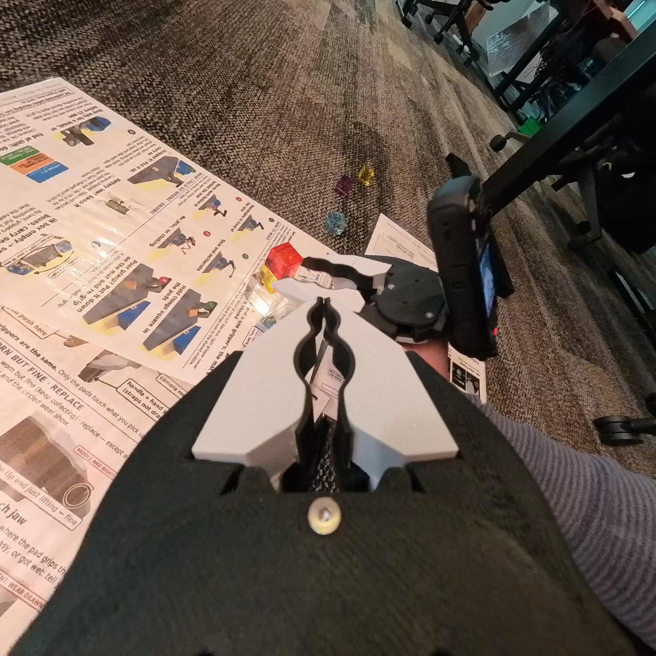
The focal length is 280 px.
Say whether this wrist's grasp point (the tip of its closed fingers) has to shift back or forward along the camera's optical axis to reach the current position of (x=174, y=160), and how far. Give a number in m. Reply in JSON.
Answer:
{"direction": "forward", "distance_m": 0.219}

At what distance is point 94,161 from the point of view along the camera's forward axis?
315 mm

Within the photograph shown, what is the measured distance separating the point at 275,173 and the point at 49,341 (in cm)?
38.6

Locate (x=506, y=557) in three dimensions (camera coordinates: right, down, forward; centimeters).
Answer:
(2.9, 3.8, 4.5)

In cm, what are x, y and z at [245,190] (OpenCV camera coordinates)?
(-12.3, -20.4, 41.0)

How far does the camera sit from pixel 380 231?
0.529m

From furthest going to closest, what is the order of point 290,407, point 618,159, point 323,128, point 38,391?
point 618,159, point 323,128, point 38,391, point 290,407

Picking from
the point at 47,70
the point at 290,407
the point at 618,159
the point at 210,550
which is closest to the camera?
the point at 210,550

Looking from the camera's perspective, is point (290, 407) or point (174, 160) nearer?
point (290, 407)

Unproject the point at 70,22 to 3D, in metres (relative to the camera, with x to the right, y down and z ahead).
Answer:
(-0.372, -0.440, 0.397)

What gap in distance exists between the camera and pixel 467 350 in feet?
0.688

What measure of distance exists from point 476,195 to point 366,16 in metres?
1.966

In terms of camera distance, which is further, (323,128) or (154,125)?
(323,128)

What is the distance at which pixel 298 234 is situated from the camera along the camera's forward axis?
419 millimetres

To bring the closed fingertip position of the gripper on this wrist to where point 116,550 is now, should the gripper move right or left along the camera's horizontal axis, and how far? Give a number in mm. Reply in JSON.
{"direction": "left", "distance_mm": 38}

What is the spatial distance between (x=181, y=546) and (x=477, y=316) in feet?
0.626

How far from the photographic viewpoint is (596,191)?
1.129 metres

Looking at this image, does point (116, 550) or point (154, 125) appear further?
point (154, 125)

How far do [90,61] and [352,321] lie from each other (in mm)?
569

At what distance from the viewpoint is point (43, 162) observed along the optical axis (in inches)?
11.32

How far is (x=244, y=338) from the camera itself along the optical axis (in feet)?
0.988

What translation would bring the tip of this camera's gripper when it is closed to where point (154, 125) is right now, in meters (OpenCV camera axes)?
(-0.242, -0.267, 0.231)

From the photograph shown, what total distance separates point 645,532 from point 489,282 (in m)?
0.186

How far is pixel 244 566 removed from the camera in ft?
0.144

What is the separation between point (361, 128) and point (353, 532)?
0.873 metres

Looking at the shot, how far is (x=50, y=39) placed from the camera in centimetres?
36.7

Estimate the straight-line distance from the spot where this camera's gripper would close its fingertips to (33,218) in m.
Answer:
0.310
